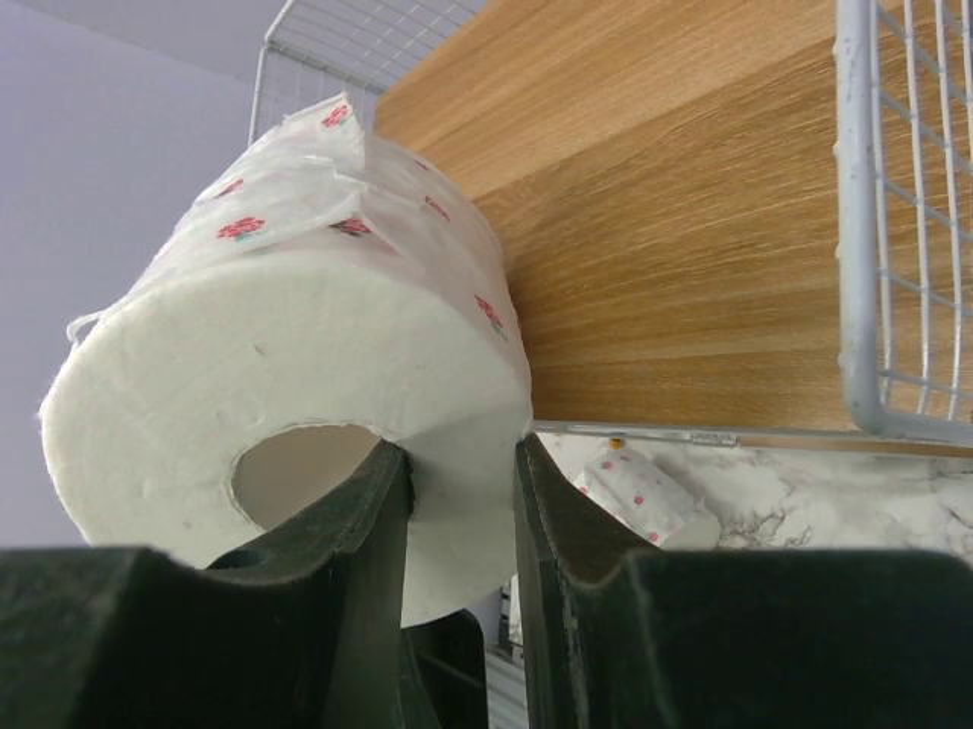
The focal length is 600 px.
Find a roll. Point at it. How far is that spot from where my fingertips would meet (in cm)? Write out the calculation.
Where the fingertips would meet: pixel (466, 446), depth ≈ 14.9 cm
Roll: pixel (323, 312), depth ≈ 10.8 cm
Forward = object depth − fingertip depth = 10.8 − 14.9 = -4.1 cm
Right of the fingertips ≈ -2.4 cm
Down from the fingertips ≈ -3.0 cm
Distance = √(forward² + right² + down²) = √((-4.1)² + (-2.4)² + (-3.0)²) = 5.6 cm
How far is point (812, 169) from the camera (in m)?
0.142
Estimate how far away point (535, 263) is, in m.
0.222
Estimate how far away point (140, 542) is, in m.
0.133
